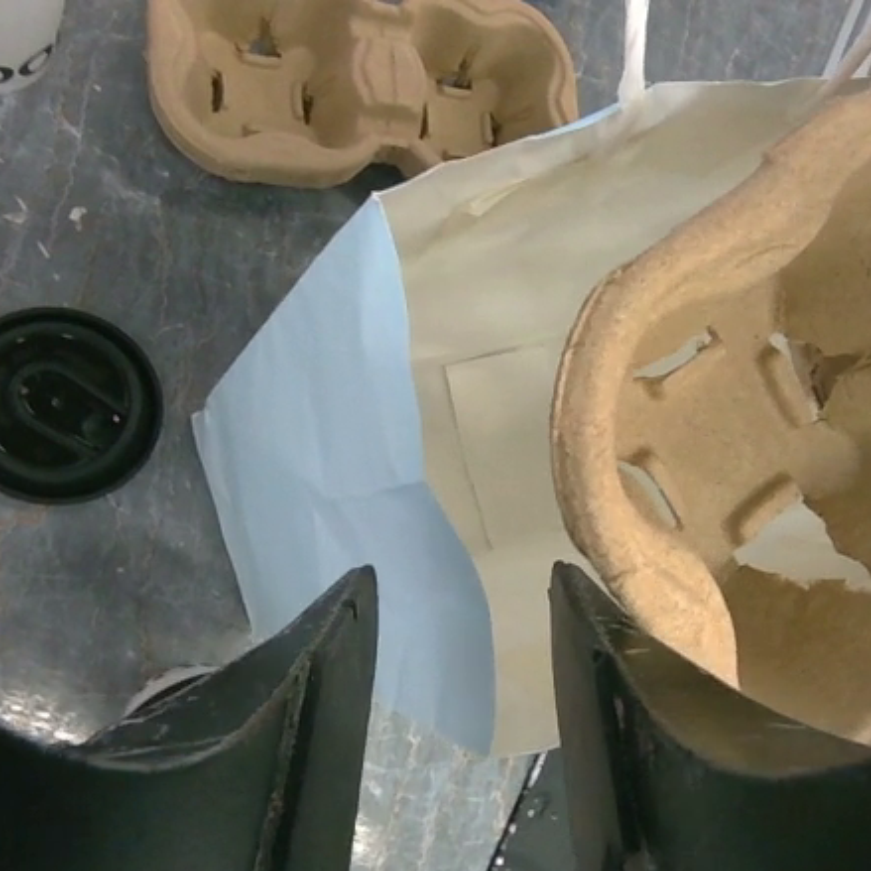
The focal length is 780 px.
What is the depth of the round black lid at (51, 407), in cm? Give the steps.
Real size: about 8.7 cm
Edges: (51, 308), (51, 502)
Size in the image = 502 - 308 = 194 px
Depth = focal length * real size / size in the image = 780 * 8.7 / 194 = 35.0 cm
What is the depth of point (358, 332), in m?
0.156
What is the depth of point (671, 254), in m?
0.114
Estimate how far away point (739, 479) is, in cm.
16.2
